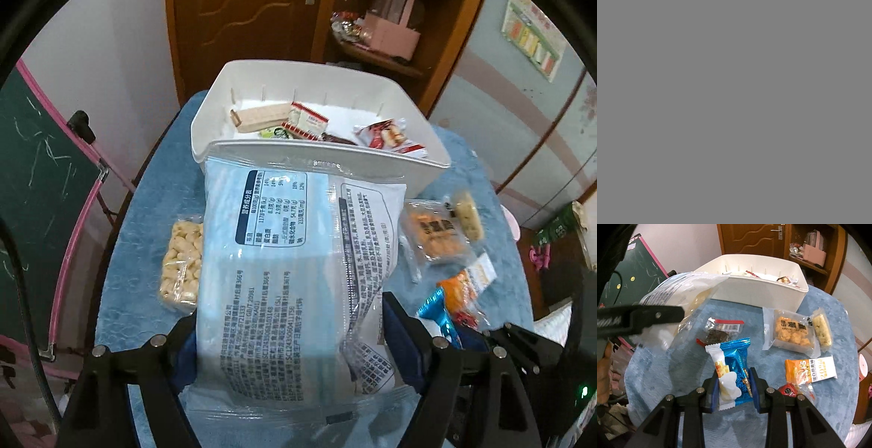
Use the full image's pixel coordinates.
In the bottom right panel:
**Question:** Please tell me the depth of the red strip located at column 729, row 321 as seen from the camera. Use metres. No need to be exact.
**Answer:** From the lens, the red strip located at column 729, row 321 is about 0.23 m away.

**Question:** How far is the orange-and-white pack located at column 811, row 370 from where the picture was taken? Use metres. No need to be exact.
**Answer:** From the viewpoint of this photo, the orange-and-white pack located at column 811, row 370 is 0.14 m away.

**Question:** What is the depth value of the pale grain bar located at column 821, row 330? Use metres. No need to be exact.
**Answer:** In camera coordinates, the pale grain bar located at column 821, row 330 has a depth of 0.15 m.

